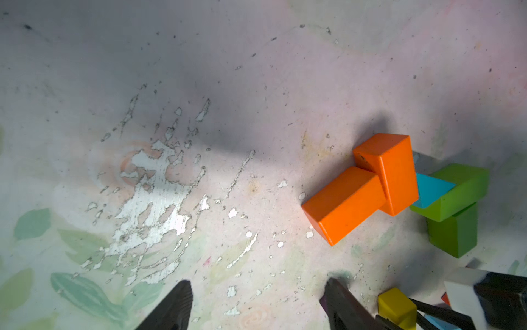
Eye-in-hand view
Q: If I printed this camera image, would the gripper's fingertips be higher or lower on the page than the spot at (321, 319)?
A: Higher
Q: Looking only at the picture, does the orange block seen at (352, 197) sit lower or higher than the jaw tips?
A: Higher
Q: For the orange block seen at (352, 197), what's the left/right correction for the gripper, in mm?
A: Right: 72 millimeters
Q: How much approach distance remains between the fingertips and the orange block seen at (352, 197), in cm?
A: 5.7 centimeters
